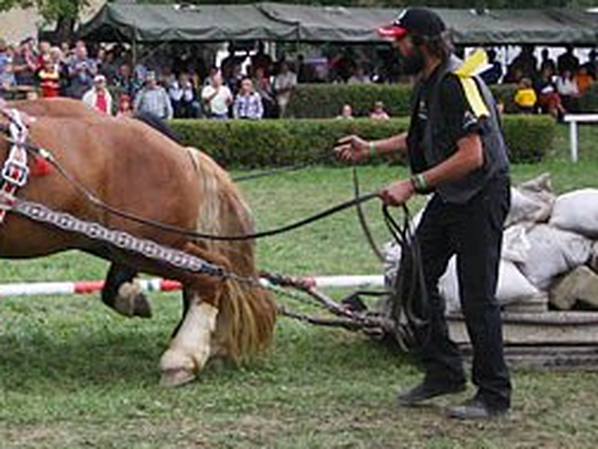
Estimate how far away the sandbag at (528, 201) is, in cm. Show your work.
Endpoints: (541, 173), (541, 223)
Real span ≈ 28.7 cm
Span in the image = 223 - 173 = 50 px
Focal length ≈ 1460 px
Depth = focal length × real span / span in the image = 1460 × 28.7 / 50 = 838.0 cm
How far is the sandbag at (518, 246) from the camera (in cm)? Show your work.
Endpoints: (516, 224), (516, 263)
Real span ≈ 21.2 cm
Span in the image = 263 - 224 = 39 px
Depth = focal length × real span / span in the image = 1460 × 21.2 / 39 = 793.6 cm
